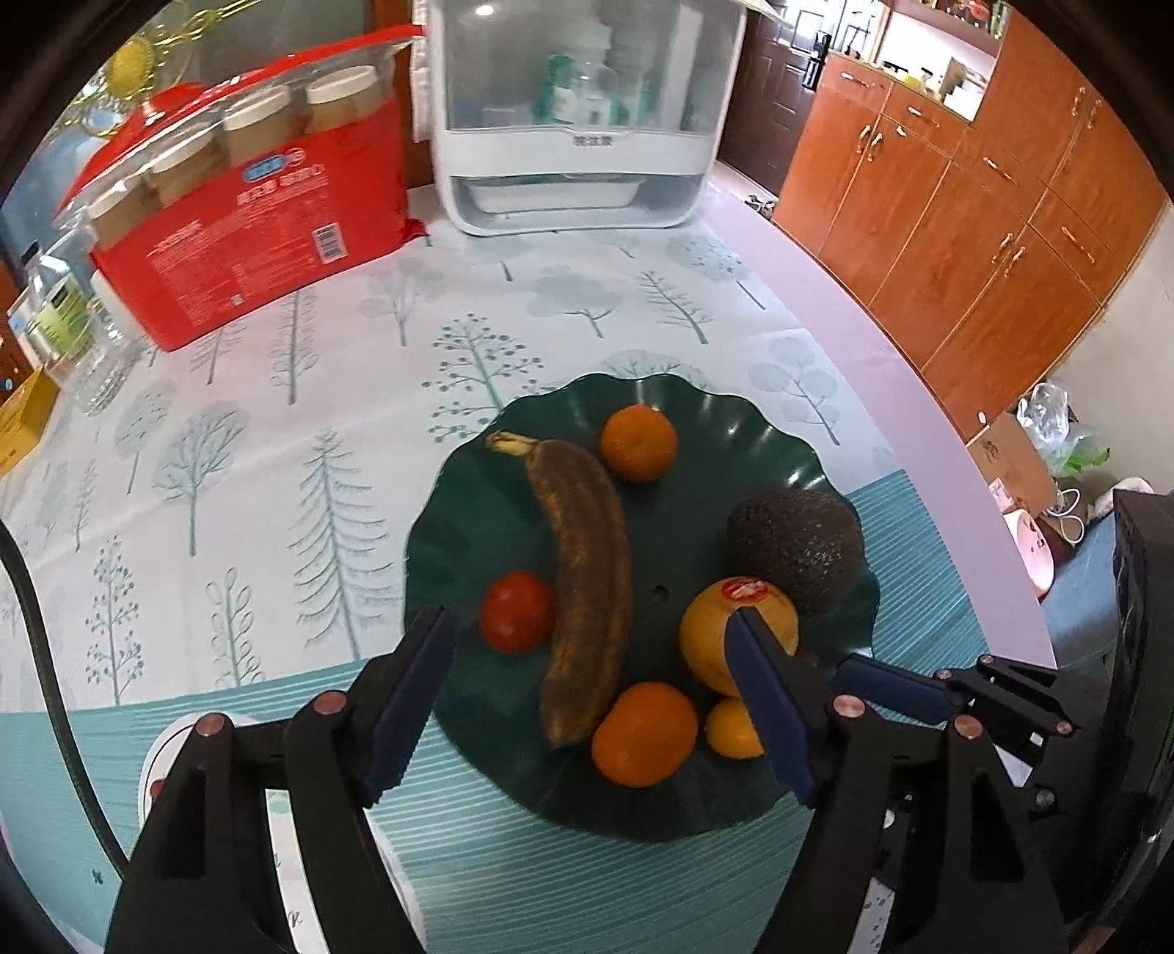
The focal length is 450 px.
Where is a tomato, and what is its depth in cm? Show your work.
Position in the image: (519, 604)
Opposite edges: (517, 572), (517, 652)
Span in the image = 652 - 572 = 80 px
Actual span ≈ 3.5 cm
Distance = focal length · actual span / span in the image = 450 · 3.5 / 80 = 19.7 cm
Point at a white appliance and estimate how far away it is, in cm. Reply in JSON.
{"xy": [577, 114], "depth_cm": 26.4}
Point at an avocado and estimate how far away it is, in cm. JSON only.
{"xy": [797, 538], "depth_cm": 18.6}
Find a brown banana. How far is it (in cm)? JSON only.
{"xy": [577, 494], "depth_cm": 20.2}
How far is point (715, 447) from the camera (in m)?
0.25
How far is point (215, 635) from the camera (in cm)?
18.5
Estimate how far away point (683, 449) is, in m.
0.25
